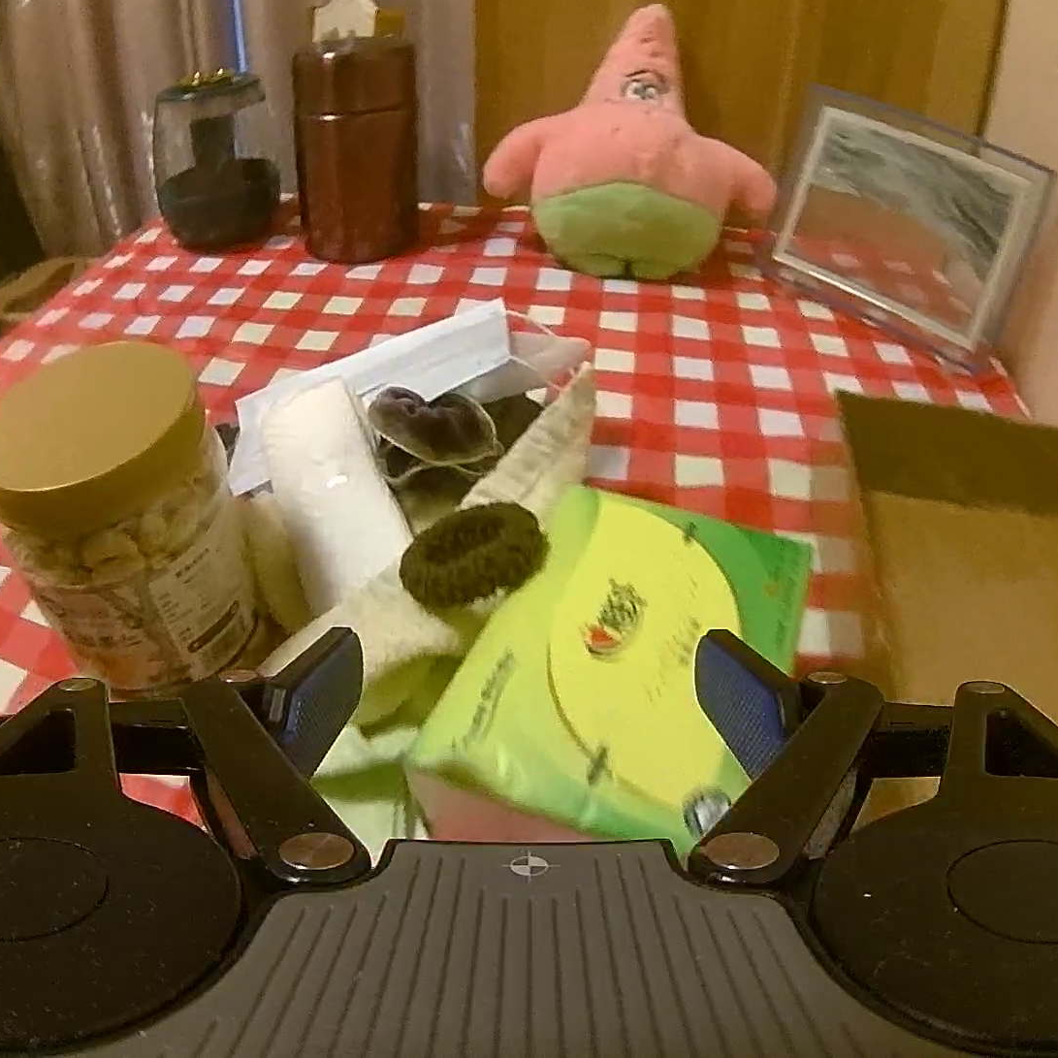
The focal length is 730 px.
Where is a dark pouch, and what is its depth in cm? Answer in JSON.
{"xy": [432, 427], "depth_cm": 29.0}
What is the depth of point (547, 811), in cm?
17.5
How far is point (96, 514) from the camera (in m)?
0.208
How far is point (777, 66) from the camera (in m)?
0.576
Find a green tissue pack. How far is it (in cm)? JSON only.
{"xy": [617, 659], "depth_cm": 20.9}
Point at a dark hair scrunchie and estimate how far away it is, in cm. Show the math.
Position in the image: (473, 554)
Endpoints: (400, 581), (542, 531)
Apparent size = sqrt((542 - 400)**2 + (581 - 531)**2) = 151 px
Real size ~ 5.3 cm
Depth = focal length * real size / apparent size = 730 * 5.3 / 151 = 25.6 cm
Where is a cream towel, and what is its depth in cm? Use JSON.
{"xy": [539, 456], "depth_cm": 30.8}
